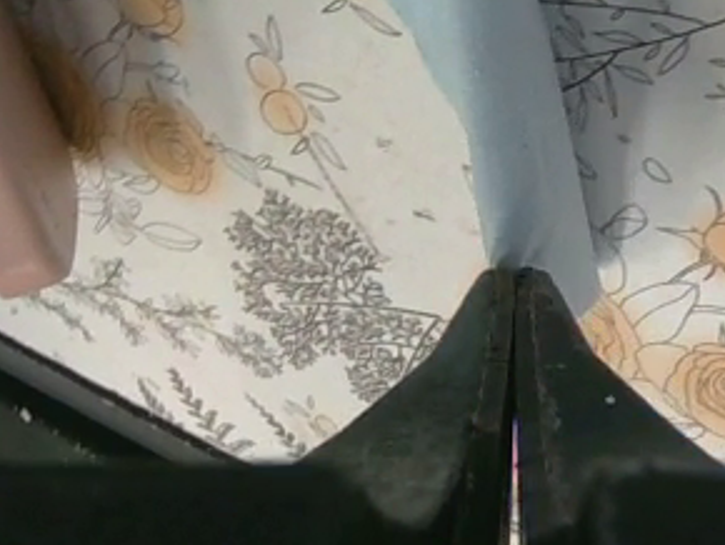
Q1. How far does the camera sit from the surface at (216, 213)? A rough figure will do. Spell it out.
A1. ten inches

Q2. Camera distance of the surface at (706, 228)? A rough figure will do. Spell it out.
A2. seven inches

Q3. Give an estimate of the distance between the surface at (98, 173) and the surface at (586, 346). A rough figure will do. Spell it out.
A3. eight inches

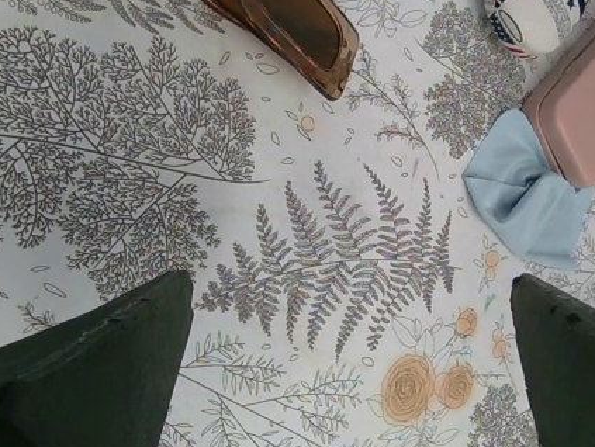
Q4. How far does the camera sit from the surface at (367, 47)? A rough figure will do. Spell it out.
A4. eleven inches

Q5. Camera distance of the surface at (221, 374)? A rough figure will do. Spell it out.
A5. ten inches

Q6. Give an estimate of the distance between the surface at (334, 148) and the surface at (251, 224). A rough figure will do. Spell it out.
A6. two inches

